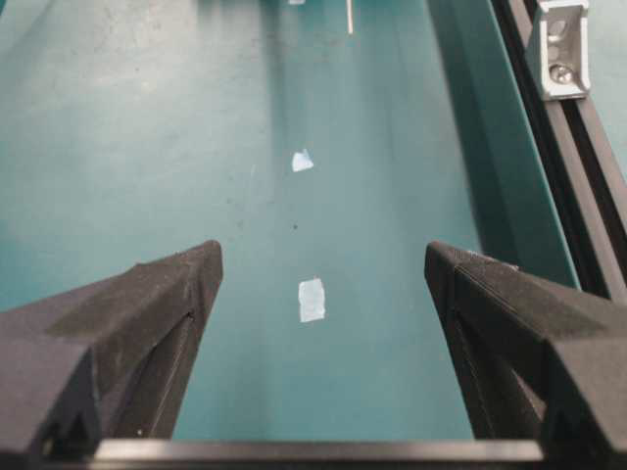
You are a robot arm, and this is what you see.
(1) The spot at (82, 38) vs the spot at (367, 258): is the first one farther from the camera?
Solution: yes
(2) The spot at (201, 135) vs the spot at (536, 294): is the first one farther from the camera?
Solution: yes
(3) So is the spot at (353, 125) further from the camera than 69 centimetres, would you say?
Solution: no
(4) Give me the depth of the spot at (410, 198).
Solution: about 27.1 centimetres
